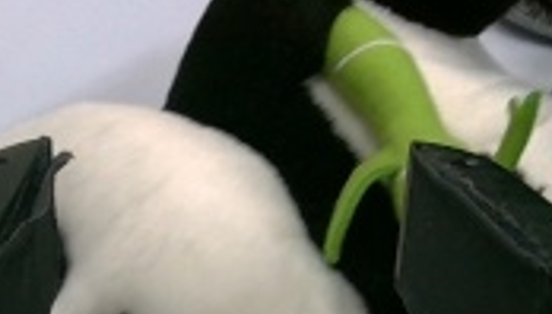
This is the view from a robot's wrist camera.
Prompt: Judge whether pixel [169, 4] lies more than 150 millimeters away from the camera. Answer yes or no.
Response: Yes.

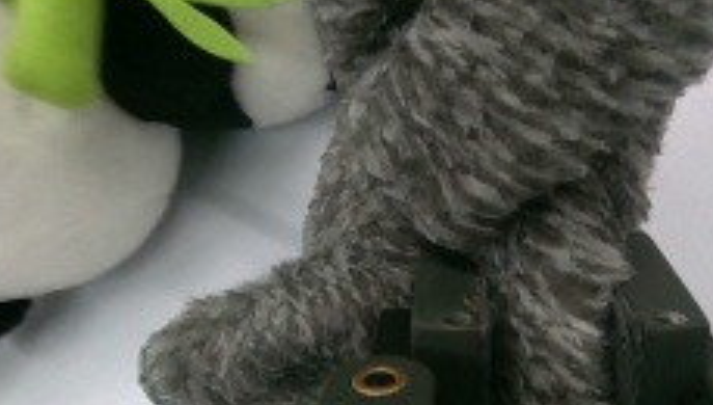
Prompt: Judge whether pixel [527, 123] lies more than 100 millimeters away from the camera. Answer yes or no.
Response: No.

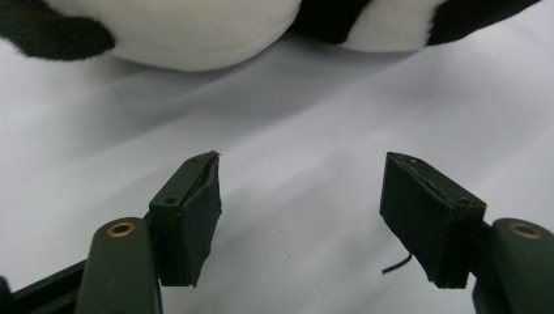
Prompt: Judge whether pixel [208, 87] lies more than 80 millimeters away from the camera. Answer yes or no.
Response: Yes.

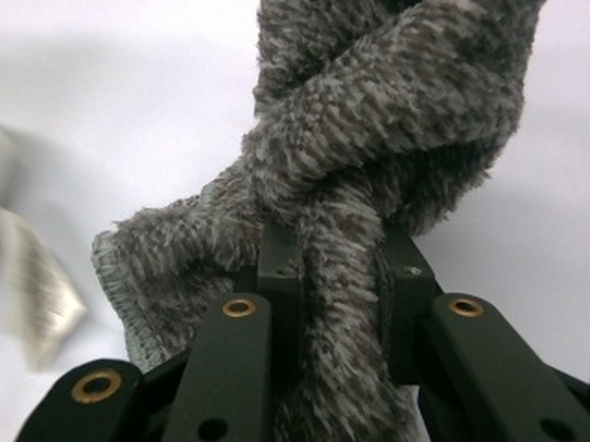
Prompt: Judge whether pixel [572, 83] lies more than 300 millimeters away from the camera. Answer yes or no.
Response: No.

